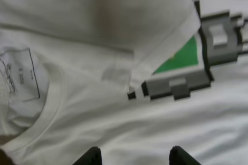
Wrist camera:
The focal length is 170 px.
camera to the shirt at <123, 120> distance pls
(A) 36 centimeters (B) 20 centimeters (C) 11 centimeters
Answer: B
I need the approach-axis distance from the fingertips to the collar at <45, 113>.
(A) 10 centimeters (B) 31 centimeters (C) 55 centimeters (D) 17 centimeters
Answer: A
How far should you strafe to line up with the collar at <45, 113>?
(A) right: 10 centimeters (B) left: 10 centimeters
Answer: B
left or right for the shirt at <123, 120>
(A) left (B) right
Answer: A
